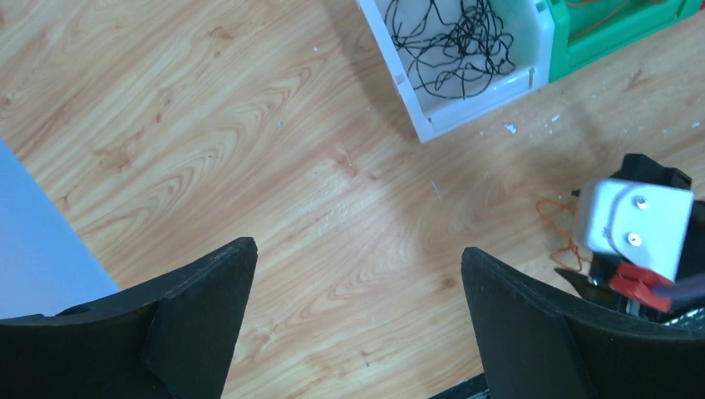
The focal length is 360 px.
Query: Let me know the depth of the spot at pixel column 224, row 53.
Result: About 36.6 centimeters from the camera.
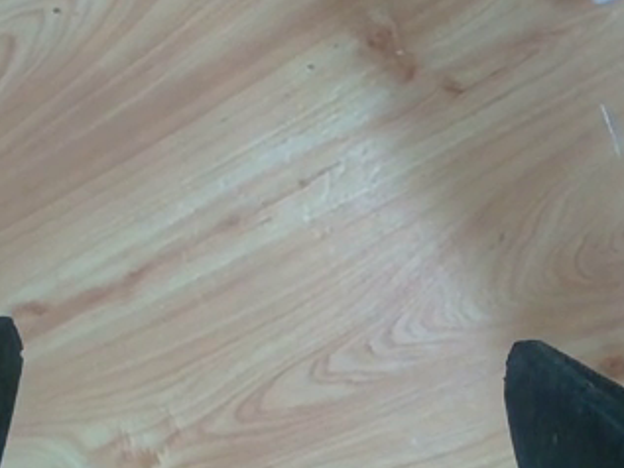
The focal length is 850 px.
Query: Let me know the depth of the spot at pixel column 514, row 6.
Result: About 35.0 centimeters from the camera.
